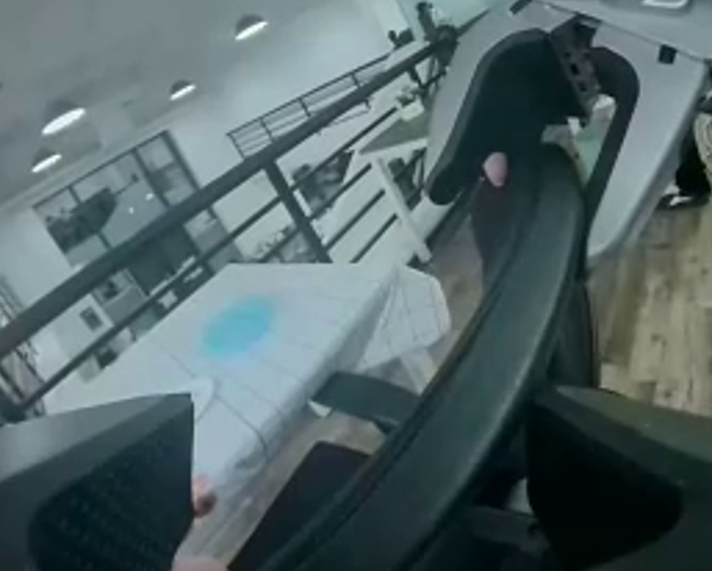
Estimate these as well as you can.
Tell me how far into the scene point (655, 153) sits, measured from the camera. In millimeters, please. 128 mm.
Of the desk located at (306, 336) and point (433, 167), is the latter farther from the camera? No.
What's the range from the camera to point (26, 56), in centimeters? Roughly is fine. 329 cm.
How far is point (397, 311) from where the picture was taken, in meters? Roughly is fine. 0.92 m.
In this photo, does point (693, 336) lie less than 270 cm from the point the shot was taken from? Yes.
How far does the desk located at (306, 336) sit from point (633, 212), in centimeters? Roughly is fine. 76 cm.
